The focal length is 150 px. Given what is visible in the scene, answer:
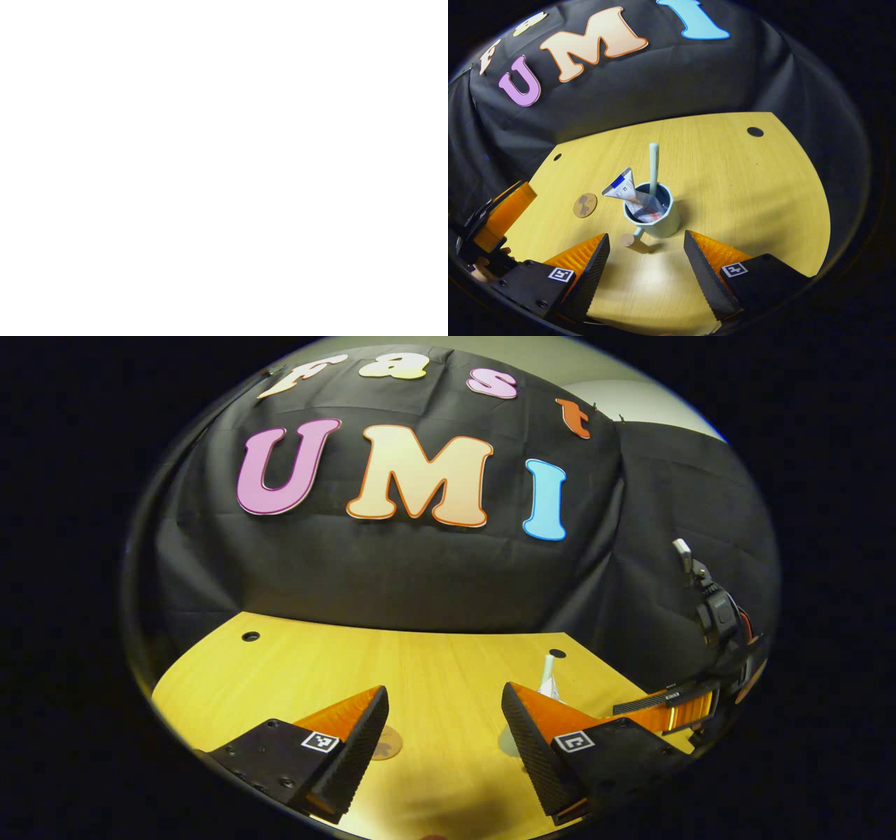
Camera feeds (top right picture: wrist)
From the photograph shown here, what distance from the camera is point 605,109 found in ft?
1.691

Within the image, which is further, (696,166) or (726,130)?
(726,130)

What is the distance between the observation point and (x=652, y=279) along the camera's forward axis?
0.196 metres

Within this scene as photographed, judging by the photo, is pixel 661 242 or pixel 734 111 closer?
pixel 661 242

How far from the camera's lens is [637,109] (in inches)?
20.69

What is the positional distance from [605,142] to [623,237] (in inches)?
19.16

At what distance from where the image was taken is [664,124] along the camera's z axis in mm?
549

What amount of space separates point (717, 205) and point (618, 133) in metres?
0.490

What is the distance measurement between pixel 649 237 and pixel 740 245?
0.175 metres

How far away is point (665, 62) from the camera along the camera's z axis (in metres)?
0.376

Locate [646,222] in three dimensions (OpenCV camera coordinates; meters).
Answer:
(-0.037, 0.099, 0.223)

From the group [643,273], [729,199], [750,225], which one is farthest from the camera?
[729,199]

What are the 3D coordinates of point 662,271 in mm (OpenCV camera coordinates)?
(-8, 207, 207)

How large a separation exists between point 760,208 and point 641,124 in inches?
21.24

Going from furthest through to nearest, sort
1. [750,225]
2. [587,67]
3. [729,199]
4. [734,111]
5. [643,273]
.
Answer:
[734,111] > [587,67] > [729,199] > [750,225] > [643,273]

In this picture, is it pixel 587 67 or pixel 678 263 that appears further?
pixel 587 67

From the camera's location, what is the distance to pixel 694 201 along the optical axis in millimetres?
304

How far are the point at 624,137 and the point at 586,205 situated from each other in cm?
33.2

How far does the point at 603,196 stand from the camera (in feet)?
1.173

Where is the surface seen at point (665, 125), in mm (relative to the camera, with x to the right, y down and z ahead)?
(-19, -182, 545)

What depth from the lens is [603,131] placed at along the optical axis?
63.3 centimetres

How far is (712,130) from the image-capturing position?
1.539ft

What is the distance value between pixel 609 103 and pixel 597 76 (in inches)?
5.51
